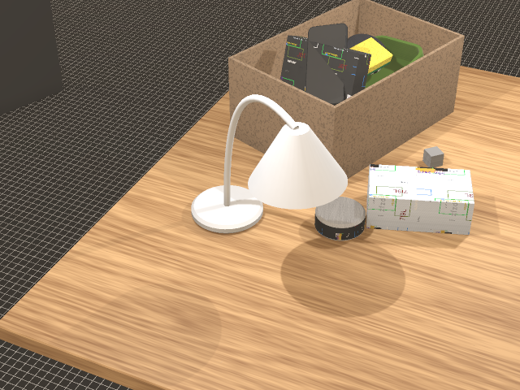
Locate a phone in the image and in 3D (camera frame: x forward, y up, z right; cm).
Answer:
(318, 67), at (164.0, 23.1, 10.7)

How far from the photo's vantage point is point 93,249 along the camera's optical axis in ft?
4.87

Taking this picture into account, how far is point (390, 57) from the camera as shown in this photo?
5.684 feet

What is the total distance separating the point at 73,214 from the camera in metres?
2.76

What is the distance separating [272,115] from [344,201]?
0.23 meters

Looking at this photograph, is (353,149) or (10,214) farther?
(10,214)

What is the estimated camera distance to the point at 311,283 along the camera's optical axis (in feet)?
4.65

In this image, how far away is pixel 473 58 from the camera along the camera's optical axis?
11.720 ft

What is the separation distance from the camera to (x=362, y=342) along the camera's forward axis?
1314 mm

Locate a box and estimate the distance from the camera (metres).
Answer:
(419, 199), 1.483 metres

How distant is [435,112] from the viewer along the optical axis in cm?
177.9

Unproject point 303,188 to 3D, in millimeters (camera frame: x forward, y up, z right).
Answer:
(1285, 9, 62)

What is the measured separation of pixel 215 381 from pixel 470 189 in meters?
0.55

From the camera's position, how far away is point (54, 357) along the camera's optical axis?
4.339 ft

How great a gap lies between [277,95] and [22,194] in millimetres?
1476

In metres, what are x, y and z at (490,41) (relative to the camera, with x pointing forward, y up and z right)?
(3.697, 0.631, 0.944)

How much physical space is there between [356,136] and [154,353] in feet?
1.82

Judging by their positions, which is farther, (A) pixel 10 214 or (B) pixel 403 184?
(A) pixel 10 214

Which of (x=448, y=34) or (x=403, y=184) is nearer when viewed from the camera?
(x=403, y=184)
